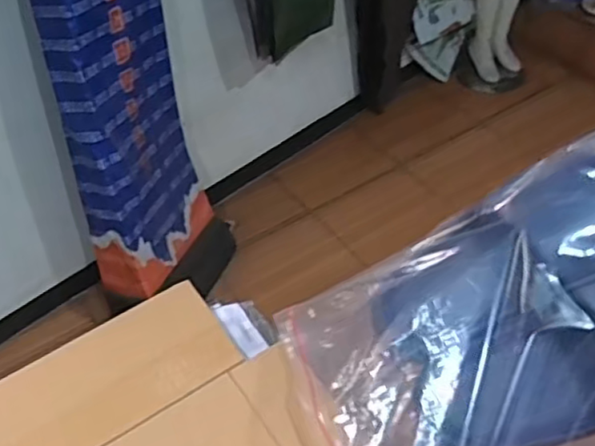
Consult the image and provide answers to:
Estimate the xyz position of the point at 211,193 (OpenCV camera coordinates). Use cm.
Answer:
(-29.4, -10.0, 209.6)

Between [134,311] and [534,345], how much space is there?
40.5 cm

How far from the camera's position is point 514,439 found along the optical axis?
521 mm

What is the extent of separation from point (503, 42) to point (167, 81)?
4.788ft

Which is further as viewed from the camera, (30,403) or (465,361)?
(30,403)

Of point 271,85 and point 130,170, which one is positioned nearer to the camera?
point 130,170

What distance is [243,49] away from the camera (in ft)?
6.573

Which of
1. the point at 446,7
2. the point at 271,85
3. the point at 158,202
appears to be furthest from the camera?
the point at 446,7

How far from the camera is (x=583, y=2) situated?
8.221ft

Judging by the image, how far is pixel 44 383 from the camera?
2.114 feet

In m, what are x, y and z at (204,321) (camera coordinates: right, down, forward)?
(-0.102, 0.106, 0.681)

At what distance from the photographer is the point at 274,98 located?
7.020ft

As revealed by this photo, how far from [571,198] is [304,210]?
1689 millimetres

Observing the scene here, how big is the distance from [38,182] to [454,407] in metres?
1.466

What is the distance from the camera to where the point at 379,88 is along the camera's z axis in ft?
7.984

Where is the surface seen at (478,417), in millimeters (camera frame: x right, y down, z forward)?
(141, 153, 529)

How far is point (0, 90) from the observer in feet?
5.066

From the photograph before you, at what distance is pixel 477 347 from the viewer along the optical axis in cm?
53.1

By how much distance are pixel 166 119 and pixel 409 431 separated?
4.484 feet

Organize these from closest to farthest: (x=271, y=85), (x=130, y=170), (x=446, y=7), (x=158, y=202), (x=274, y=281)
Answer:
1. (x=130, y=170)
2. (x=158, y=202)
3. (x=274, y=281)
4. (x=271, y=85)
5. (x=446, y=7)

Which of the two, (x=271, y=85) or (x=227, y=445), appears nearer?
(x=227, y=445)

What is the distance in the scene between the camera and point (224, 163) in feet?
6.861

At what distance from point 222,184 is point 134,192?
0.546 metres
